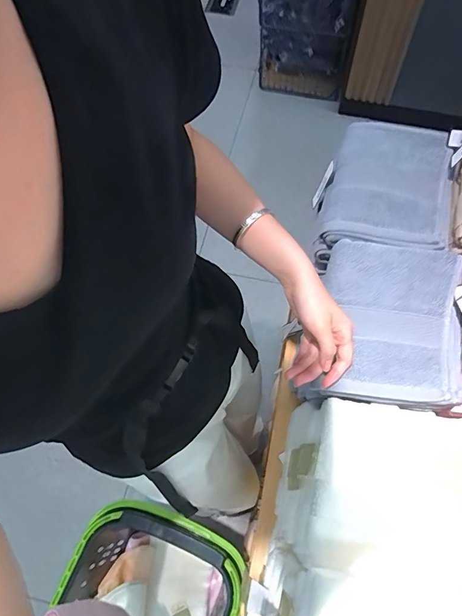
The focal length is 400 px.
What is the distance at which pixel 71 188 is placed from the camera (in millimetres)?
213

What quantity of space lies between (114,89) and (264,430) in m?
1.185

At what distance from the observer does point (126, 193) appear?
23.4cm

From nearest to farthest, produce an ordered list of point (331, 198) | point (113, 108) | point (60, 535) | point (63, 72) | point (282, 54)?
point (63, 72)
point (113, 108)
point (331, 198)
point (60, 535)
point (282, 54)

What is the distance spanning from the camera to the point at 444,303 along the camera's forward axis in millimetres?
486

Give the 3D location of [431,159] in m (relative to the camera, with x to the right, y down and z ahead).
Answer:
(0.295, -0.217, 0.576)

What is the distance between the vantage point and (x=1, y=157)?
0.607ft

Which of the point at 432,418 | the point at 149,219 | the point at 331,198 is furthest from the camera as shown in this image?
the point at 331,198

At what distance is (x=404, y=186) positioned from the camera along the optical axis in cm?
56.6

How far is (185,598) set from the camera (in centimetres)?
96.9

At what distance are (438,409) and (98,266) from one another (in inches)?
16.88

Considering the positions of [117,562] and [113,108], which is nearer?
[113,108]

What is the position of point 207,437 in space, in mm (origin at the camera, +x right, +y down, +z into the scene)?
(-34, 198, 595)

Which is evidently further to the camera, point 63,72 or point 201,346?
point 201,346

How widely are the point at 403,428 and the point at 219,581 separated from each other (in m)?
0.827

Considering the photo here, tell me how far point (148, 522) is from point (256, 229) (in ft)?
2.388

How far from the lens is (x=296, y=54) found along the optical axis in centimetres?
206.8

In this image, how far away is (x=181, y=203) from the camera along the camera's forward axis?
275 mm

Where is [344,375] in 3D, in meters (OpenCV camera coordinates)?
(0.137, 0.082, 0.461)

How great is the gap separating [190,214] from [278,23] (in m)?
2.180

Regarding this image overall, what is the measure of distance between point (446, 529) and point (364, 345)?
0.716ft

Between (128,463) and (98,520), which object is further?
(98,520)

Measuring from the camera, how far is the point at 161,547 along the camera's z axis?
1025 millimetres
